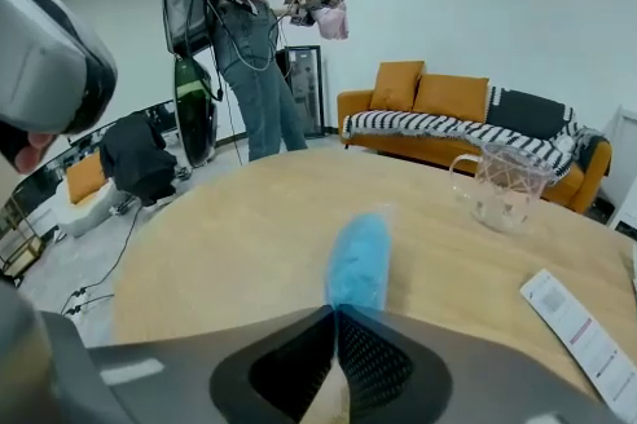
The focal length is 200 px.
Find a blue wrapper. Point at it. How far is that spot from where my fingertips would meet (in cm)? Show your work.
Where the fingertips would meet: pixel (327, 304), depth ≈ 10.7 cm
Blue wrapper: pixel (359, 254), depth ≈ 12.9 cm
Ahead = object depth - fingertip depth = 12.9 - 10.7 = 2.2 cm
Right of the fingertips ≈ 2.0 cm
Down from the fingertips ≈ -2.5 cm
Straight-line distance = √(ahead² + right² + down²) = √(2.2² + 2.0² + (-2.5)²) = 3.9 cm
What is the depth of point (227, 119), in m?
2.319
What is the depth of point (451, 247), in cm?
19.6
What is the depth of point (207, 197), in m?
0.314
